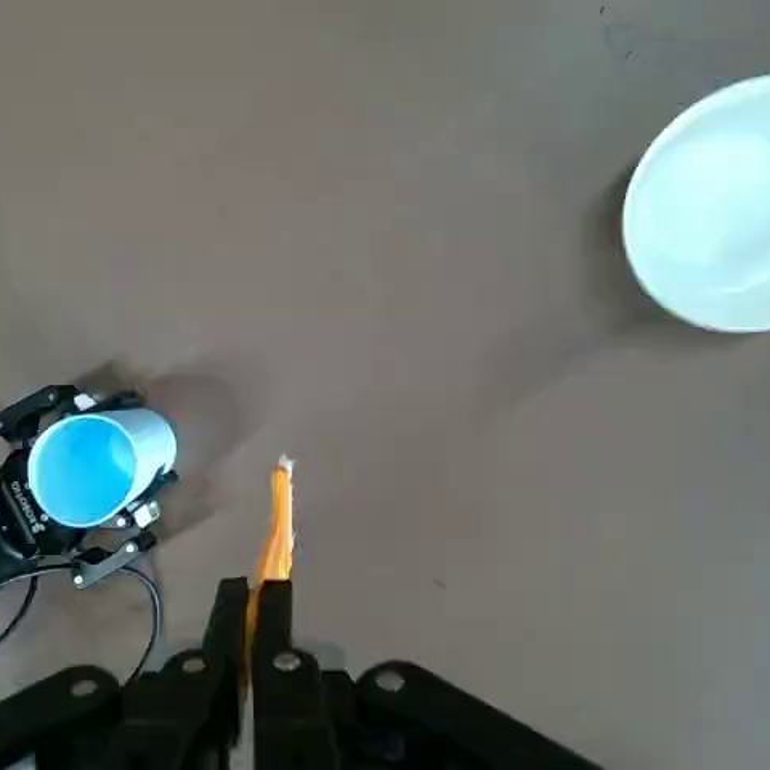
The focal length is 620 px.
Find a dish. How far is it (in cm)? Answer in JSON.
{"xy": [727, 207], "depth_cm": 33.4}
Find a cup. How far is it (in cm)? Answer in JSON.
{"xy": [84, 467], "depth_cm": 43.6}
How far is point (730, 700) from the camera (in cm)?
39.5
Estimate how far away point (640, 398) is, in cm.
37.5
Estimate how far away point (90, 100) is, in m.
0.432
